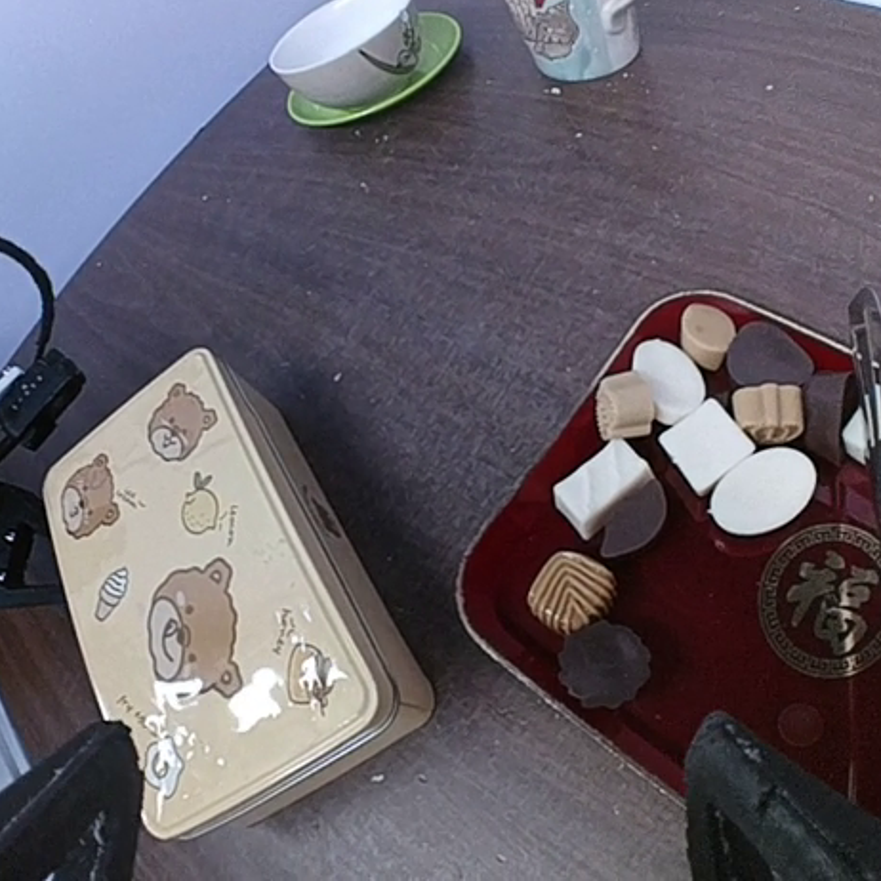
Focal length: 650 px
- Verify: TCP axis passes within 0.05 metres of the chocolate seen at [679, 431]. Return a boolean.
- false
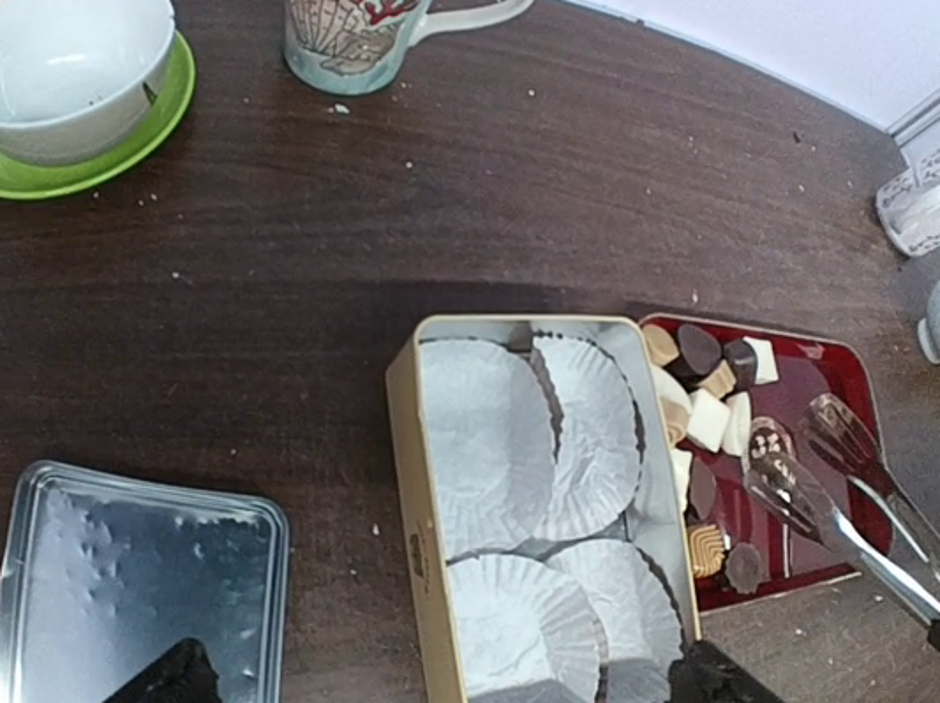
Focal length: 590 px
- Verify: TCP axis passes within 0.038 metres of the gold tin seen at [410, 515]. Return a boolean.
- false
